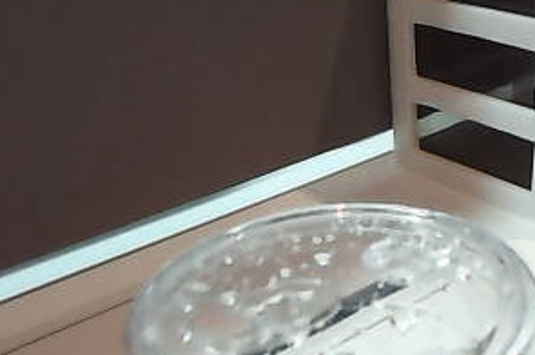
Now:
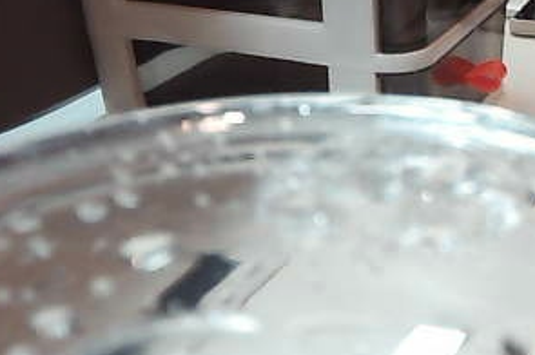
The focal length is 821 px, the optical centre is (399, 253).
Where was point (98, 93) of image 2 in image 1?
[391, 134]
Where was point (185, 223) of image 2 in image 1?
hidden
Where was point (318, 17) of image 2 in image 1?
[533, 107]
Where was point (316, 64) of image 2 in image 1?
[527, 139]
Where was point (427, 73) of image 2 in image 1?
out of view
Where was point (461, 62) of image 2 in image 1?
out of view
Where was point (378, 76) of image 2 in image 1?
out of view
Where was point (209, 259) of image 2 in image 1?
hidden
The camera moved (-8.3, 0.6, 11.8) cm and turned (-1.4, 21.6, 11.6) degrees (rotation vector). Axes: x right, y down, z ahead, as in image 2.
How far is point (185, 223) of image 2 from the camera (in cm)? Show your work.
Match in image 1: hidden, so can't triangulate
Depth by eye: about 32.4 cm
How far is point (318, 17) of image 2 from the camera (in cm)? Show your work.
Match in image 1: (533, 107)
Lens distortion: small
Corrected for the turn = (533, 107) rotated by (1.4, -21.6, -11.6) degrees = (186, 91)
Disparity in x = 186 - 318 = -132 px
Pixels from centre = 186 - 399 = -213 px
Depth = (focal length * move right - pixels from centre * move ahead) / disparity = (821 * (-8.3) - (-213) * 11.8) / (-132) = (-6814.3 - (-2513.4)) / (-132) = -4300.9 / (-132) = 32.6 cm
